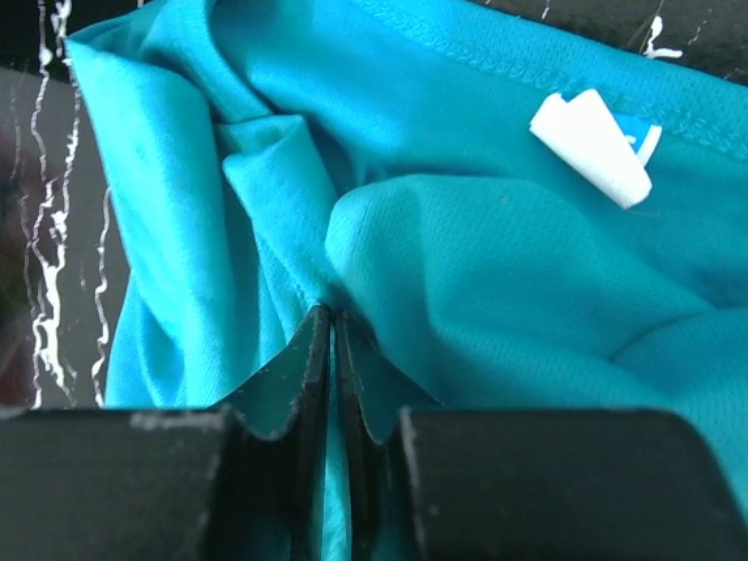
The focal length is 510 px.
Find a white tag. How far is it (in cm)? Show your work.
Location: (578, 129)
Opposite edges: (548, 97), (649, 189)
Size in pixels = √((649 − 548)² + (189 − 97)²) = 137 px
Real size ≈ 2.9 cm
Distance from the camera = focal length × real size ÷ size in pixels = 510 × 2.9 ÷ 137 = 10.8 cm
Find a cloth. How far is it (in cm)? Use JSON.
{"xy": [311, 118], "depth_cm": 14.1}
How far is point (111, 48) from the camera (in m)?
0.156
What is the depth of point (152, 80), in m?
0.139
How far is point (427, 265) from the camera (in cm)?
11.9
